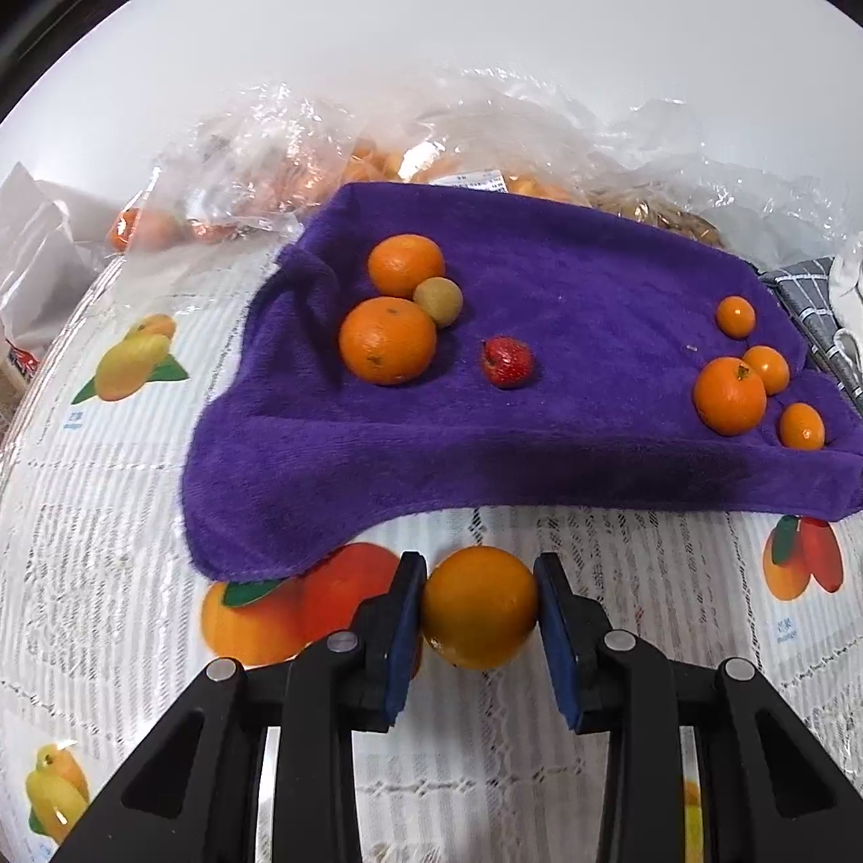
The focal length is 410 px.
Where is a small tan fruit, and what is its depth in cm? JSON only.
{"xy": [439, 301], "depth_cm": 18.3}
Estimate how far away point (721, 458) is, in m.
0.146
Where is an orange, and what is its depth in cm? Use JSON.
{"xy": [479, 615], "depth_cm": 9.8}
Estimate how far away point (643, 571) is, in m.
0.153
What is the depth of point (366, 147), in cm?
23.4
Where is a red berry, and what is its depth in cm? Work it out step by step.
Pixel: (507, 362)
Endpoints: (480, 362), (535, 362)
Size in the image = 535 - 480 = 55 px
Real size ≈ 2.4 cm
Distance from the camera = focal length * real size / size in the image = 410 * 2.4 / 55 = 17.9 cm
